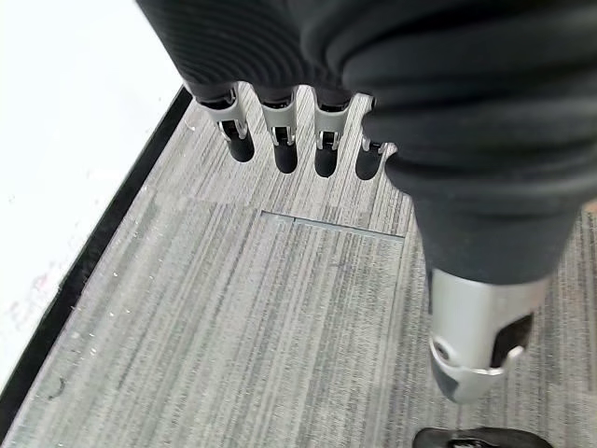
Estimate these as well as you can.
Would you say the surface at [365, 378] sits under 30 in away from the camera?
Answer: Yep.
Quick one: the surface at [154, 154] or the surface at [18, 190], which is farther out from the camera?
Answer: surface at [154, 154]
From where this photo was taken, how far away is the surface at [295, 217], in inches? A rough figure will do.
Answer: 25
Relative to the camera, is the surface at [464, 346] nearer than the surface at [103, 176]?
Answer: Yep.
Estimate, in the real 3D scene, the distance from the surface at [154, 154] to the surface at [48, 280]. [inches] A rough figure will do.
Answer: 15
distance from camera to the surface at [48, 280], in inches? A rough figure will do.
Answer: 23
